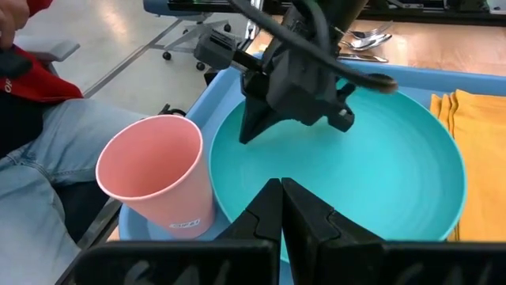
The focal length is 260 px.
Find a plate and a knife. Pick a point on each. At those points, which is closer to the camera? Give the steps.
Plate: pixel (382, 169), depth ≈ 27.0 cm
Knife: pixel (350, 56), depth ≈ 41.8 cm
Compare the depths: 27.0 < 41.8
Answer: plate
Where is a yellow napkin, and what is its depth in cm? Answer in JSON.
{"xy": [471, 114], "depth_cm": 29.7}
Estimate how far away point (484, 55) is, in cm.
38.4
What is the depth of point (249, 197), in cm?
26.2
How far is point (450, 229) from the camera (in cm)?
20.7
